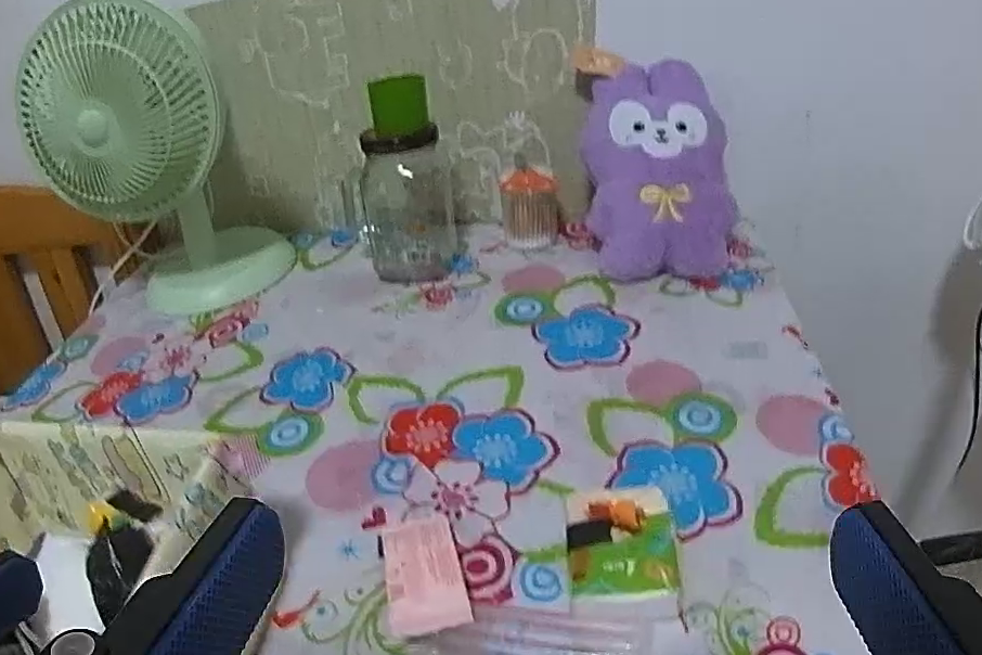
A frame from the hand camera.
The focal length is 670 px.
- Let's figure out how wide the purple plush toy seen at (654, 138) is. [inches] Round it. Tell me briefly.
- Around 5 inches across.
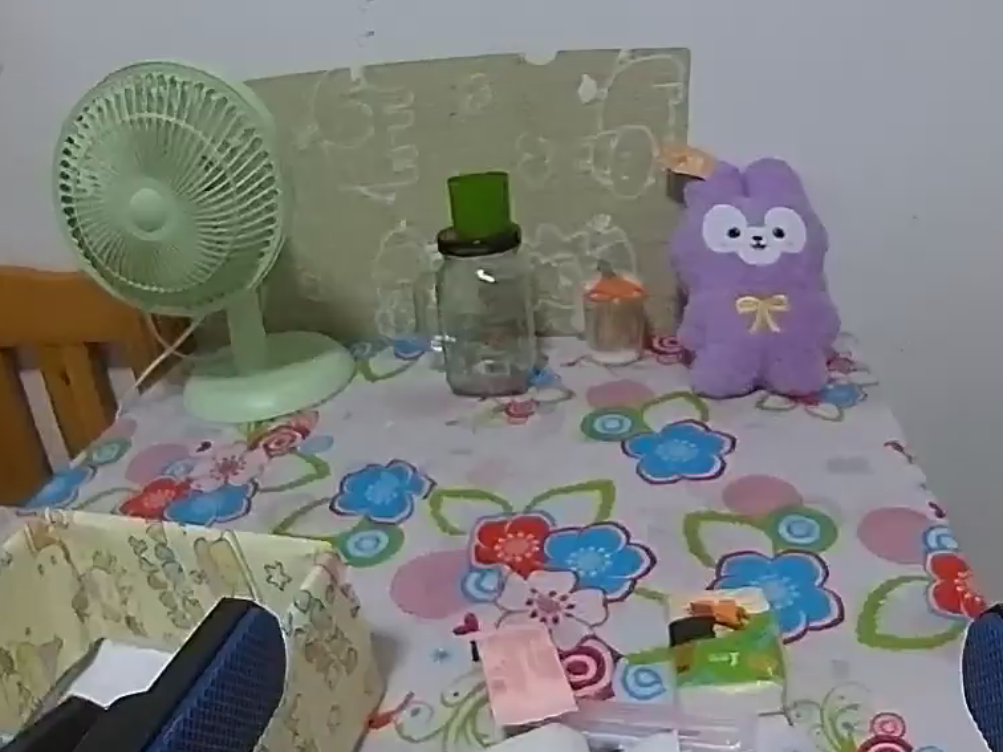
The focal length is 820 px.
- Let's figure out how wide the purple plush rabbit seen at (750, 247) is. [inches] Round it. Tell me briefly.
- Around 5 inches across.
